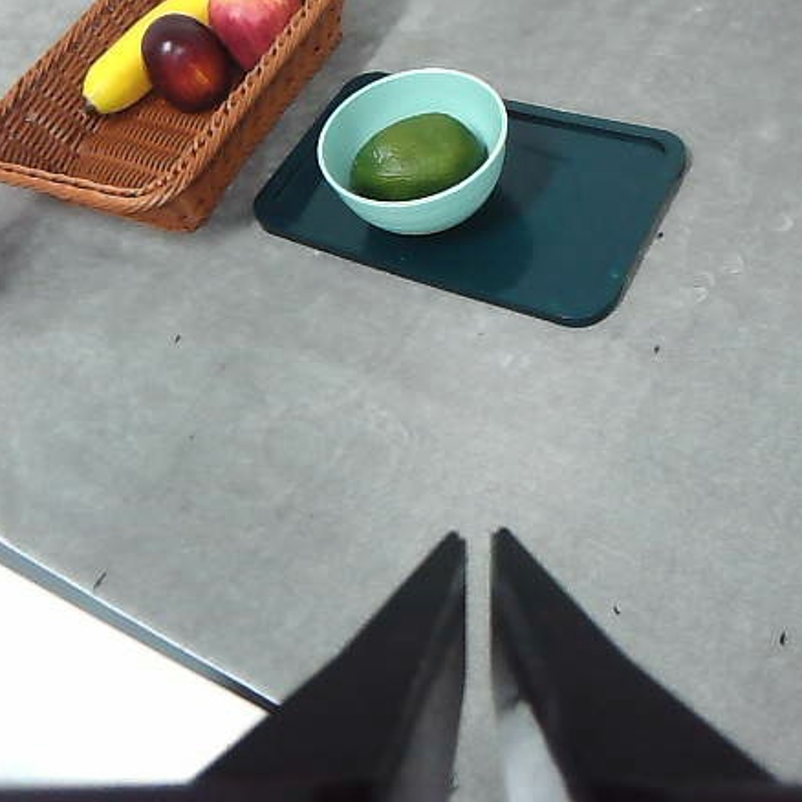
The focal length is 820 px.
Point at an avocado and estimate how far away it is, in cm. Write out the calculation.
Position in the image: (416, 156)
Endpoints: (351, 179), (476, 137)
Size in pixels = √((476 - 351)² + (179 - 137)²) = 132 px
True size ≈ 8.5 cm
Depth = focal length × true size / size in pixels = 820 × 8.5 / 132 = 52.8 cm
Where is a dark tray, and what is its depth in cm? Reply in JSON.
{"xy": [590, 233], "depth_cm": 51.9}
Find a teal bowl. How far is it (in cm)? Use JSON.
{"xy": [431, 215], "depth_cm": 49.6}
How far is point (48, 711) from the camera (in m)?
0.416
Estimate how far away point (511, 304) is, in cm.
49.8
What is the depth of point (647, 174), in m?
0.538
